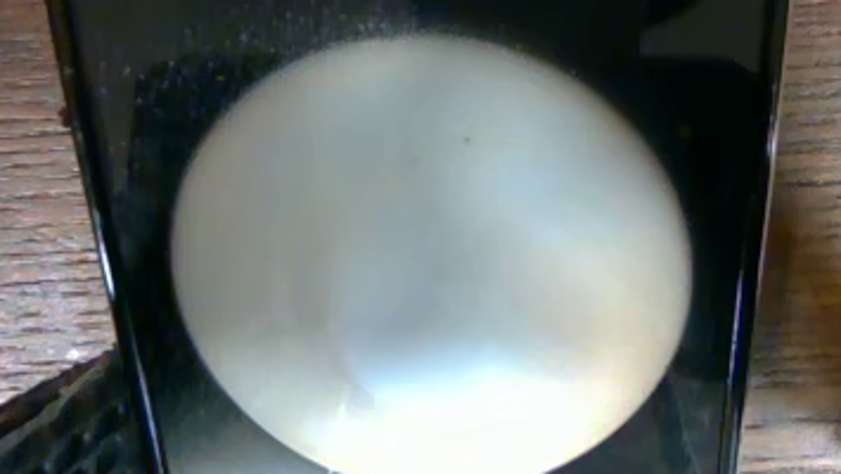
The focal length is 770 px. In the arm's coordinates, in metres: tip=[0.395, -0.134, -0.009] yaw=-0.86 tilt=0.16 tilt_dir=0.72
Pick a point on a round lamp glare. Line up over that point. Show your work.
Round lamp glare: at (429, 259)
Spot straight below the gripper: (520, 402)
Error right in the picture ≈ -0.009 m
Error up in the picture ≈ 0.025 m
Picture right, in the arm's axes = (cos(yaw), sin(yaw)) = (cos(-0.86), sin(-0.86)) = (0.652, -0.758)
Picture up, in the arm's axes = (-sin(yaw), cos(yaw)) = (0.758, 0.652)
Move = error right × picture right + error up × picture up = -0.009 × (0.652, -0.758) + 0.025 × (0.758, 0.652) = (0.013, 0.023) m
New position = tip + move = (0.395, -0.134) + (0.013, 0.023) = (0.408, -0.111) m
Distance to move = √(0.013² + 0.023²) = 0.026 m
Lined up to begin with (within 0.02 m)? 0.026 ≥ 0.02, so no
